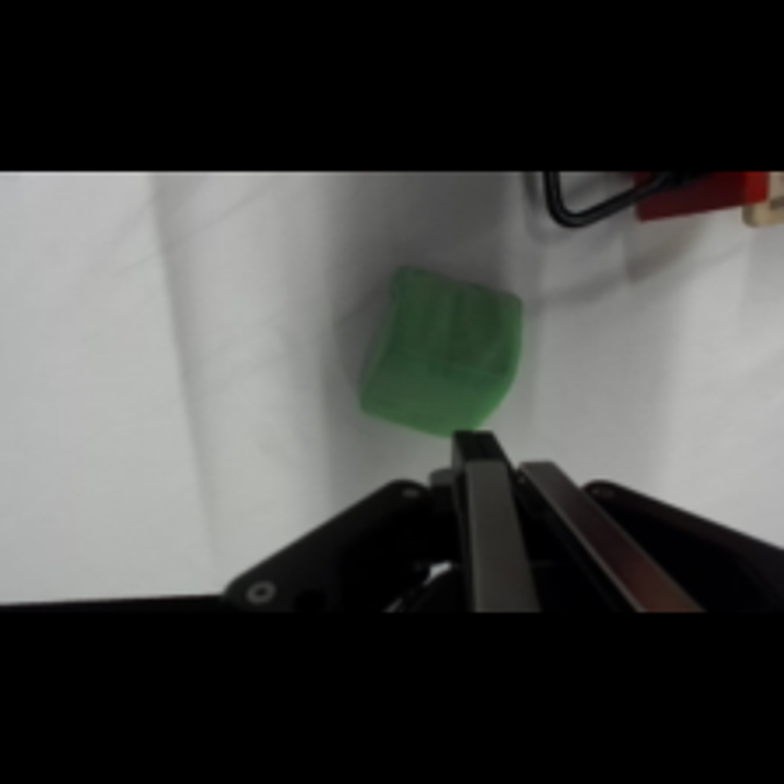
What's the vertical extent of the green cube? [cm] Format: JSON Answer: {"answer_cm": 3.9}
